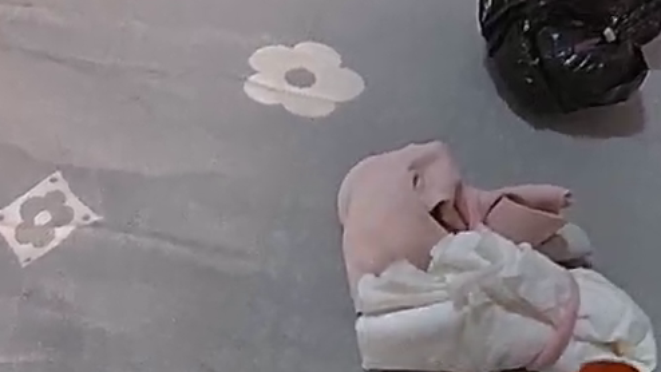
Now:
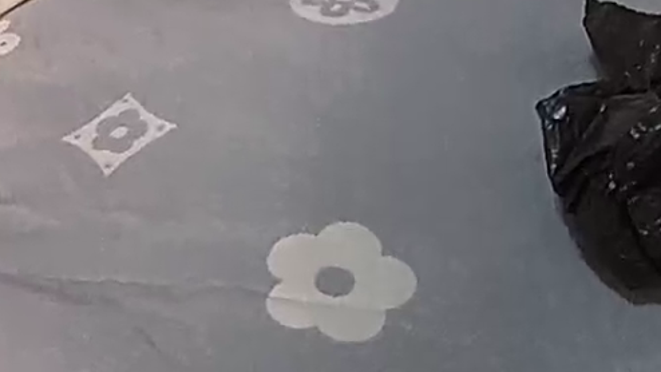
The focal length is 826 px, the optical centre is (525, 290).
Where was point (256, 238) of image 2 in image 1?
[242, 44]
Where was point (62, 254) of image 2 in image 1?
[80, 43]
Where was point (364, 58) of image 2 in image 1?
out of view
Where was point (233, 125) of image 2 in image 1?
out of view
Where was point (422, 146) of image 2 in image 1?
[383, 5]
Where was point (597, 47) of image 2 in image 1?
out of view
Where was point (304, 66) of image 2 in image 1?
out of view
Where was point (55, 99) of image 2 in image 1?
out of view
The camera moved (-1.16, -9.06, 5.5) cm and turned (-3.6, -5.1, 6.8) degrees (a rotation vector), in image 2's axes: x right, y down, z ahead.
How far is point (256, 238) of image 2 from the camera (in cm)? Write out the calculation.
Same point in image 1: (242, 44)
Lens distortion: too large to triangulate
Estimated depth ~ 26.5 cm
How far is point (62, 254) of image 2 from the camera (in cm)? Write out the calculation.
Same point in image 1: (80, 43)
Lens distortion: too large to triangulate
Estimated depth ~ 25.9 cm
